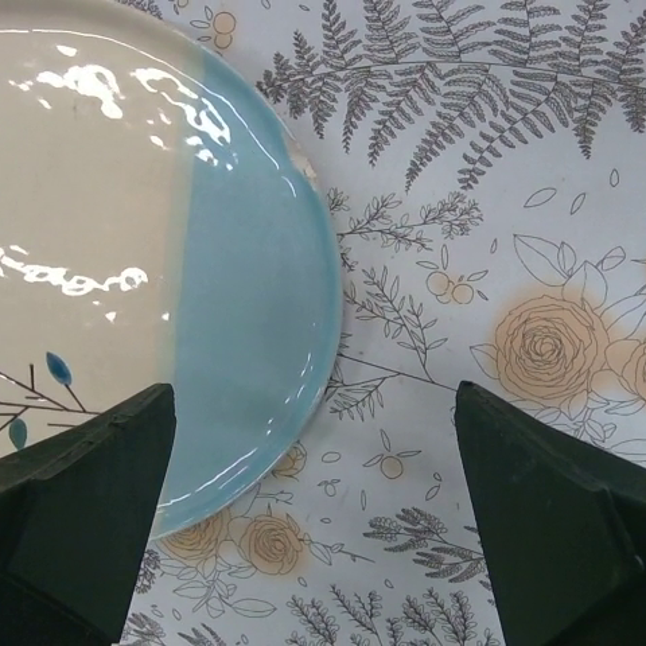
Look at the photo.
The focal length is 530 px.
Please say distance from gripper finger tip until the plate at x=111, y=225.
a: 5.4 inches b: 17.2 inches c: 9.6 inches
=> a
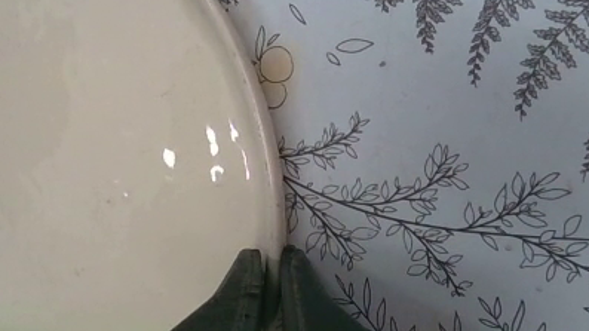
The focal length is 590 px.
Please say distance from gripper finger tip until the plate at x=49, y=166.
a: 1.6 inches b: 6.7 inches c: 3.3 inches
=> c
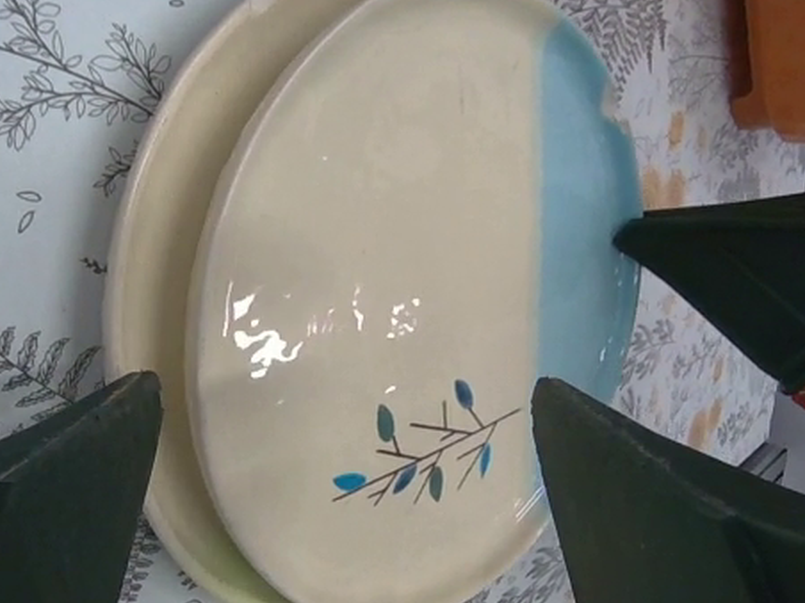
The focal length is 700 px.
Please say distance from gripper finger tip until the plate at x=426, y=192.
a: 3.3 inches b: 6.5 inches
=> a
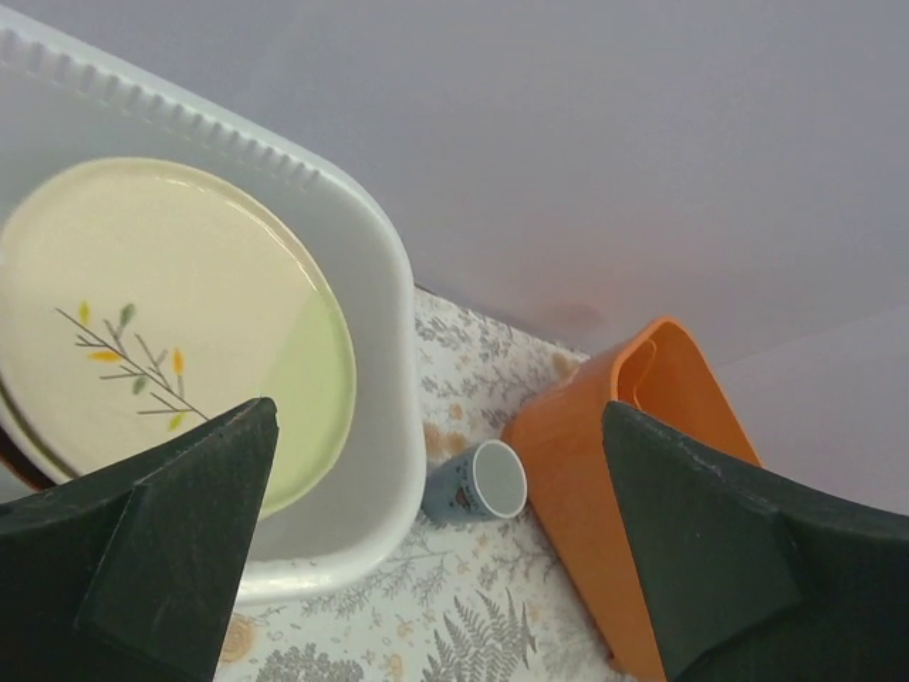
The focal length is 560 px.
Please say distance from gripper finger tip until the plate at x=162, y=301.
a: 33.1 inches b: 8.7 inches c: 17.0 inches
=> b
